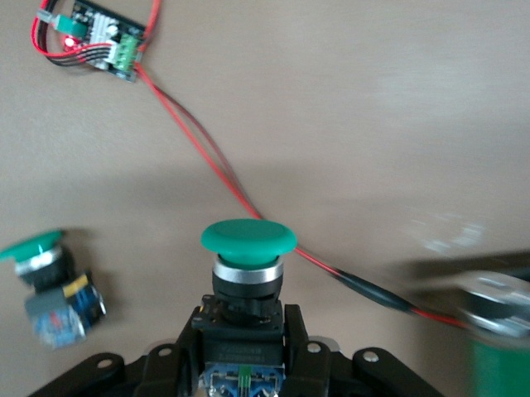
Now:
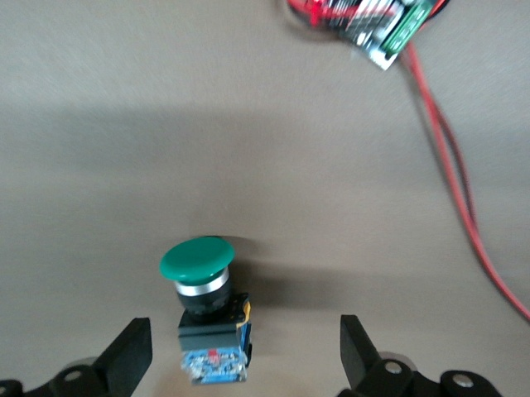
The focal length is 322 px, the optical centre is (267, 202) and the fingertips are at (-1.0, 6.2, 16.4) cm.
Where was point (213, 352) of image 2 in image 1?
[53, 317]
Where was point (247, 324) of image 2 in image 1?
[90, 294]
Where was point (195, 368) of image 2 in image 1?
[45, 333]
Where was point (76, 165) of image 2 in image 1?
out of view
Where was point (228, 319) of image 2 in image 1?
[58, 288]
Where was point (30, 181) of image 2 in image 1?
out of view
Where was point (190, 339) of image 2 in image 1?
[33, 306]
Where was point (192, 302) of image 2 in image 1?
[27, 277]
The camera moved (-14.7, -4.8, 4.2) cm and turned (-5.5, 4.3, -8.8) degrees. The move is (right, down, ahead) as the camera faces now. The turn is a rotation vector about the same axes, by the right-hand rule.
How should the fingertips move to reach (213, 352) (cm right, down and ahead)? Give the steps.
Same point in image 1: (53, 317)
Lens distortion: small
Corrected for the turn = (53, 317) rotated by (5.5, -4.3, 8.8) degrees = (9, 252)
Parallax in x = 9 - 213 = -204 px
Pixels from centre = 9 - 267 = -258 px
Depth = (focal length · move right - pixels from centre · move ahead) / parallax = (322 · (-14.7) - (-258) · 4.2) / (-204) = (-4733.4 - (-1083.6)) / (-204) = -3649.8 / (-204) = 17.9 cm
Right of the camera ≈ -3.0 cm
Down from the camera ≈ 8.5 cm
Offset = (right, down, depth) - fingertips = (-3.0, 8.5, 17.9) - (-1.0, 6.2, 16.4) = (-2.0, 2.3, 1.5) cm
If I closed now, would that point be between the fingertips? no
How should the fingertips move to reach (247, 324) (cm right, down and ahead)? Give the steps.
Same point in image 1: (90, 294)
Lens distortion: small
Corrected for the turn = (90, 294) rotated by (5.5, -4.3, 8.8) degrees = (51, 234)
Parallax in x = 51 - 247 = -196 px
Pixels from centre = 51 - 267 = -216 px
Depth = (focal length · move right - pixels from centre · move ahead) / parallax = (322 · (-14.7) - (-216) · 4.2) / (-196) = (-4733.4 - (-907.2)) / (-196) = -3826.2 / (-196) = 19.5 cm
Right of the camera = (x - centre x) · depth / focal length = (247 - 267) · 19.5 / 322 = -1.2 cm
Down from the camera = (y - centre y) · depth / focal length = (324 - 202) · 19.5 / 322 = 7.4 cm
Offset = (right, down, depth) - fingertips = (-1.2, 7.4, 19.5) - (-1.0, 6.2, 16.4) = (-0.2, 1.2, 3.1) cm
If I closed now, would that point be between the fingertips? no
